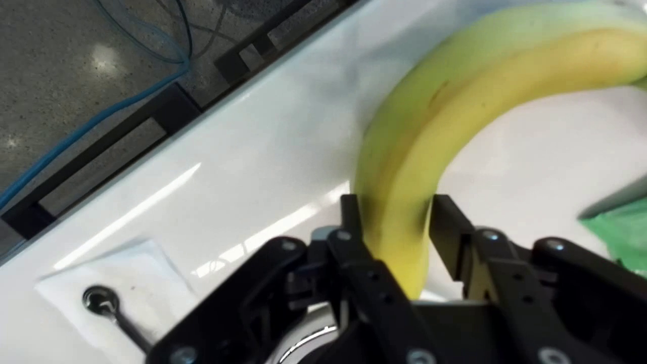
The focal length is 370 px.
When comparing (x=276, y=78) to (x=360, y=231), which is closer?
(x=360, y=231)

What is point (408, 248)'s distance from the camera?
0.559ft

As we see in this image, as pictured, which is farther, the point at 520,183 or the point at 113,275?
the point at 113,275

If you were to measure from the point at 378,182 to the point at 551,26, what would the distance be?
0.086 metres

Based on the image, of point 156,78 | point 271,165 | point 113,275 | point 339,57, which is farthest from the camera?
point 156,78

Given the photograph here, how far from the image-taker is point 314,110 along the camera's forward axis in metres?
0.178

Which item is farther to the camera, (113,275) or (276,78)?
(113,275)

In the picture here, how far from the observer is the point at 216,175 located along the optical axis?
0.193m

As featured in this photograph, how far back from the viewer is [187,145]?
18.6cm

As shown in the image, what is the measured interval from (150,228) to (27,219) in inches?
8.72

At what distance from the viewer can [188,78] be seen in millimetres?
1026

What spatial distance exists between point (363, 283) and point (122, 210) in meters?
0.162

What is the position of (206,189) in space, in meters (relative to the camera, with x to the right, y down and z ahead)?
(-0.063, 0.003, 0.197)

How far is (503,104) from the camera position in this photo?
0.478ft

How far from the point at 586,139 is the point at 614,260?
0.249 ft

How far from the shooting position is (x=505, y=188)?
7.81 inches

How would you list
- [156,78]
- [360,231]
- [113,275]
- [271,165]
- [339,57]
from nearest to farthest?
[360,231] < [339,57] < [271,165] < [113,275] < [156,78]

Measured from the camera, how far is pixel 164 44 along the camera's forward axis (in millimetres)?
985

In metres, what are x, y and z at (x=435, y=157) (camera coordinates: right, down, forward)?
(0.045, -0.011, 0.153)

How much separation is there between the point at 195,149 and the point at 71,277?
0.119 meters

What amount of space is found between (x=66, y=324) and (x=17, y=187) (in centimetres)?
15.2

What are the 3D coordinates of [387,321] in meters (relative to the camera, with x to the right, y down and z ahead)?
(0.013, 0.029, 0.079)

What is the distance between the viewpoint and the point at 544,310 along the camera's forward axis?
84mm
